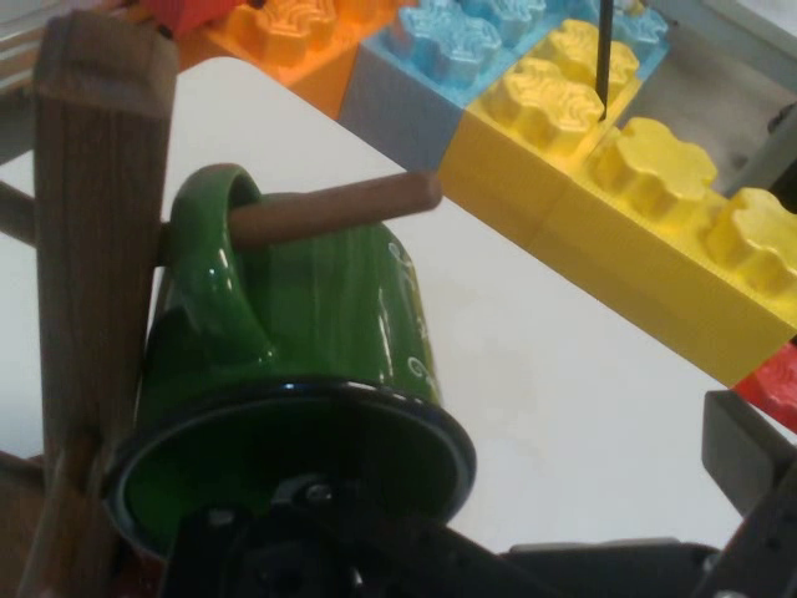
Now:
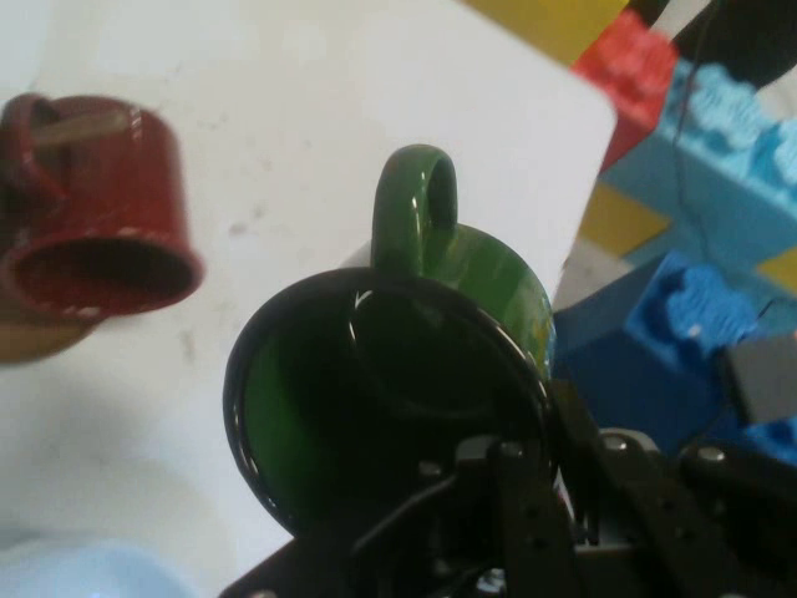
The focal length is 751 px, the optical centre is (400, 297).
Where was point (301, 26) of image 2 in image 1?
[462, 344]
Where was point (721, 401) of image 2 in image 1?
out of view
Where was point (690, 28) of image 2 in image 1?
out of view
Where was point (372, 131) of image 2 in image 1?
[539, 471]
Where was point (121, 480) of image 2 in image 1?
out of view
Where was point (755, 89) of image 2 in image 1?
out of view
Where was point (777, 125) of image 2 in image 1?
out of view
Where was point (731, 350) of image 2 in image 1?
out of view
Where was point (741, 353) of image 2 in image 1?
out of view
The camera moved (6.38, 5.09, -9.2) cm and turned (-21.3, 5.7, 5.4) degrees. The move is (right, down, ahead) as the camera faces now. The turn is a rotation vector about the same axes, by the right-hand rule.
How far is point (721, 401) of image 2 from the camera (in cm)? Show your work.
In image 1: out of view, so can't triangulate
Depth ~ 94.8 cm
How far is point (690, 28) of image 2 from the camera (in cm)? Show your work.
In image 1: out of view, so can't triangulate
Depth ~ 118.1 cm
